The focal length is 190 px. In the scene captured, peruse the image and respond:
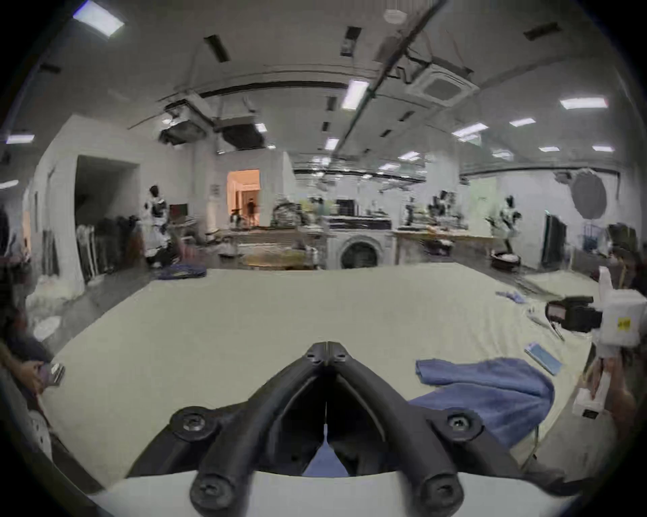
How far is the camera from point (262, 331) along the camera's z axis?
1.683 ft

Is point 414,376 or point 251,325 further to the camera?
point 251,325

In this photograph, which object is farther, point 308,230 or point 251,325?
point 308,230

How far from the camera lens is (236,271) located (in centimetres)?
103.2

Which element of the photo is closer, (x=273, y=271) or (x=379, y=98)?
(x=273, y=271)

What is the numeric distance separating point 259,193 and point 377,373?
6.454m

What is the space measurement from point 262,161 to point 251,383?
6.649 m

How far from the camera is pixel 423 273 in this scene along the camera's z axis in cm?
104.1

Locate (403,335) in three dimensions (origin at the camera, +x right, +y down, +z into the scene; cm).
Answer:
(23.4, 22.5, 50.3)

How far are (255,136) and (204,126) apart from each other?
5.827ft

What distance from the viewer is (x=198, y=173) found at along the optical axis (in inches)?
188.16

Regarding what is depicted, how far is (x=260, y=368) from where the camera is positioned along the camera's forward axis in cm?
37.4

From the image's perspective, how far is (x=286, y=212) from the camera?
170.4 centimetres

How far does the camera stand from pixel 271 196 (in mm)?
5991

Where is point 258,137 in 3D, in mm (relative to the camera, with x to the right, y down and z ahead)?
(-1957, -3659, 4818)

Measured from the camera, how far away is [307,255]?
78.39 inches

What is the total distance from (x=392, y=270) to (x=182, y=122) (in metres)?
6.041

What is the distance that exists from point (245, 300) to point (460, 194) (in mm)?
7776

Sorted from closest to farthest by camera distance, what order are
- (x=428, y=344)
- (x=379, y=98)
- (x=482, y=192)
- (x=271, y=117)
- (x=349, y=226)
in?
(x=428, y=344) < (x=349, y=226) < (x=482, y=192) < (x=379, y=98) < (x=271, y=117)

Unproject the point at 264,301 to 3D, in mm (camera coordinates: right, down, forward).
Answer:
(-229, 164, 701)

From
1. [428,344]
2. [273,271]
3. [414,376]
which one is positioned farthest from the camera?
[273,271]

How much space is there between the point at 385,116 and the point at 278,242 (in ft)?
26.803

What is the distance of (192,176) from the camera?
187.02 inches
